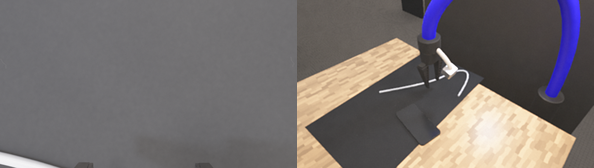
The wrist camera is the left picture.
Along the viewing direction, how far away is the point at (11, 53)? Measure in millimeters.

127 mm

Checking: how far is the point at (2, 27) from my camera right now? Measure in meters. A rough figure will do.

0.12 m

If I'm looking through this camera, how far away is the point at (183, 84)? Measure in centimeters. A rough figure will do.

13 cm

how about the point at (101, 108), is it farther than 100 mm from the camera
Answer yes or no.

yes

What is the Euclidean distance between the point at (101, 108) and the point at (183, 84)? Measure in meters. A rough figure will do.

0.05 m

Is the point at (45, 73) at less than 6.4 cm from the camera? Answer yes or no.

no

